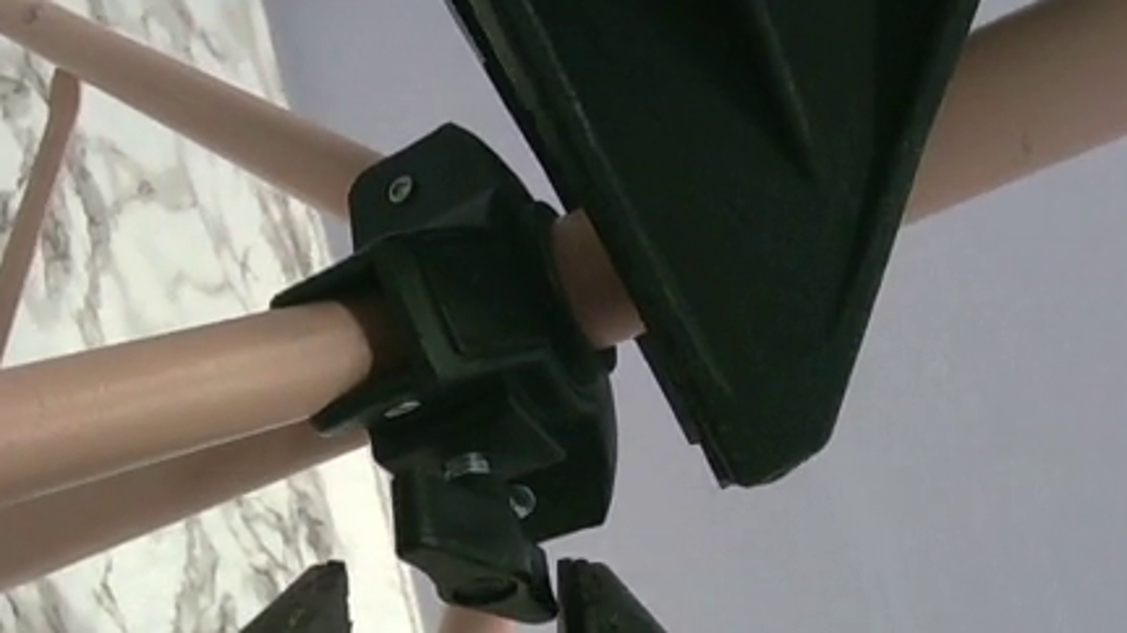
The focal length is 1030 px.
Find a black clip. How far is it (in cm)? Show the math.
Pixel: (490, 425)
Edges: (365, 428), (585, 336)
Span in the image = √((585 - 365)² + (428 - 336)²) = 238 px
True span ≈ 3.0 cm
Depth = focal length · true span / span in the image = 1030 · 3.0 / 238 = 13.0 cm
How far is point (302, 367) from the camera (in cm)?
11.2
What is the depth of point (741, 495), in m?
0.52
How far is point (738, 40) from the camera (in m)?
0.10
